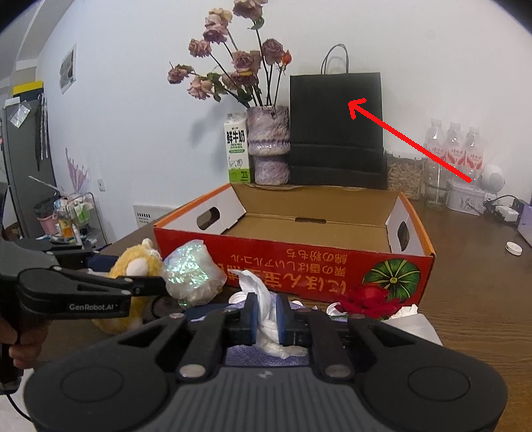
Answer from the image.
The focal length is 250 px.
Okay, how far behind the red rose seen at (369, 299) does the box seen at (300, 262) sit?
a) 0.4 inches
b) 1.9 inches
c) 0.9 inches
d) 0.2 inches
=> b) 1.9 inches
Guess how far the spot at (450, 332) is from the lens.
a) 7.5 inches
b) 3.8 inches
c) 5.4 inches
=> a) 7.5 inches
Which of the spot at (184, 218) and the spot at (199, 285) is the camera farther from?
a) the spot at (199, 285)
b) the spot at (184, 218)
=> b) the spot at (184, 218)
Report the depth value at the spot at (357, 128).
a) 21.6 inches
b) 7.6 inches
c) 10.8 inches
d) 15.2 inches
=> a) 21.6 inches
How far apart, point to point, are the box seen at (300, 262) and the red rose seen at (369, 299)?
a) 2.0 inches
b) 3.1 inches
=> b) 3.1 inches
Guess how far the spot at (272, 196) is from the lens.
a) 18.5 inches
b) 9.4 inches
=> a) 18.5 inches
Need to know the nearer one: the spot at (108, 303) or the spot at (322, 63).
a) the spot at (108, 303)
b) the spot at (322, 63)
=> a) the spot at (108, 303)
